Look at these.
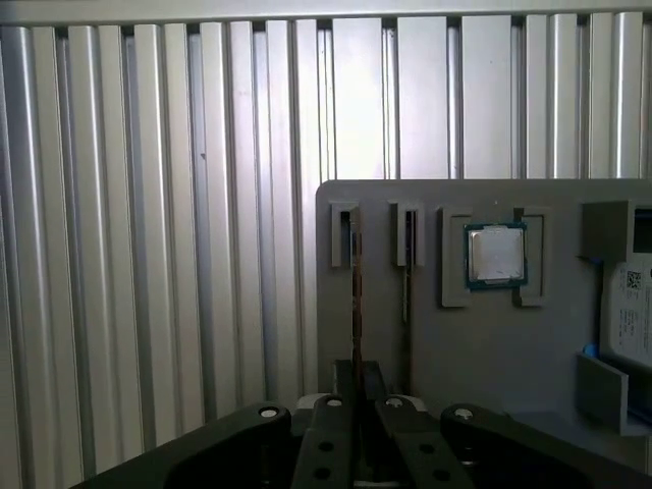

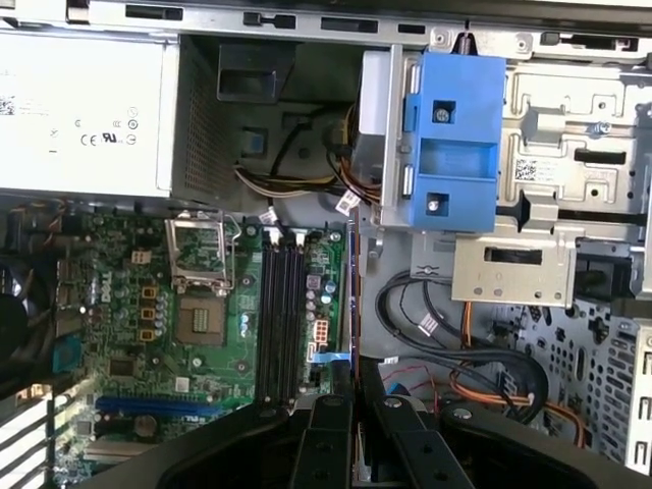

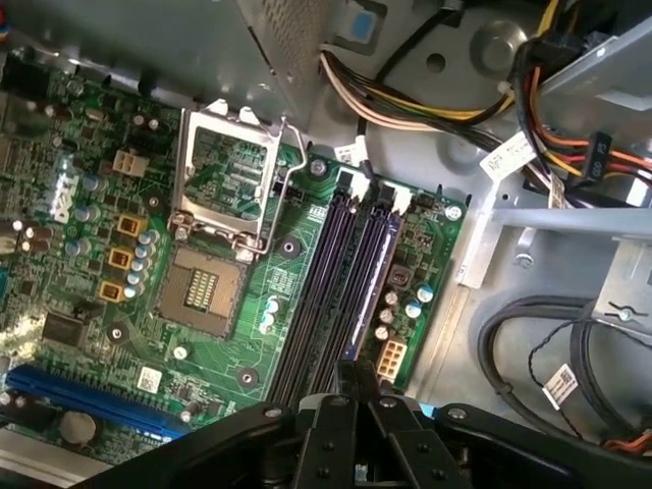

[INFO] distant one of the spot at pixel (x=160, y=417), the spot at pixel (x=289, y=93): spot at pixel (x=160, y=417)
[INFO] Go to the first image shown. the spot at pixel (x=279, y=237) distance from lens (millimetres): 247
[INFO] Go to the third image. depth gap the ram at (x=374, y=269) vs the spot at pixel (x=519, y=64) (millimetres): 55
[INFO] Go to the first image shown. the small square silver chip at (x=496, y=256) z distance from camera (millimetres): 231
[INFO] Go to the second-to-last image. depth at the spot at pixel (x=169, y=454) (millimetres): 85
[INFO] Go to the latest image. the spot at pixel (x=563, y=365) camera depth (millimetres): 220
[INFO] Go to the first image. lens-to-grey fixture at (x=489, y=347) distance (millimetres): 247
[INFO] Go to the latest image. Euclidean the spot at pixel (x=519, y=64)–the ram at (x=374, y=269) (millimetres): 107
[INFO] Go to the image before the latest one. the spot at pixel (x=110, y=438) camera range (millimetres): 347
